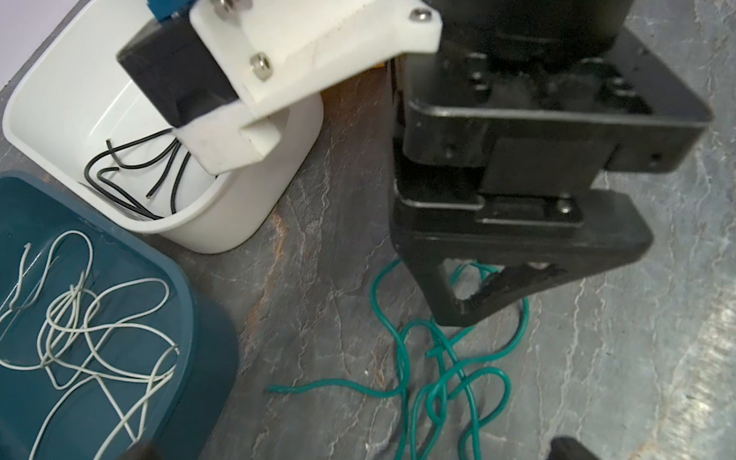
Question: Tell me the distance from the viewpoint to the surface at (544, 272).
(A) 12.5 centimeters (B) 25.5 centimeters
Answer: (A)

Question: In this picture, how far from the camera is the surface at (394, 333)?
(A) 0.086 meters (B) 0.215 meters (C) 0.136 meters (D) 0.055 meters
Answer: (B)

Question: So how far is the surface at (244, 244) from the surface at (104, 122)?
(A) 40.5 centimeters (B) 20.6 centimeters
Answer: (B)

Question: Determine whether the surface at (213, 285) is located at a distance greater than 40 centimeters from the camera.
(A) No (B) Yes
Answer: (A)

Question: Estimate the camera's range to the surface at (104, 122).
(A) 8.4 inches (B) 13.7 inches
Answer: (B)

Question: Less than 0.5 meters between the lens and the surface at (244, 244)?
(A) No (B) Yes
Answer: (B)

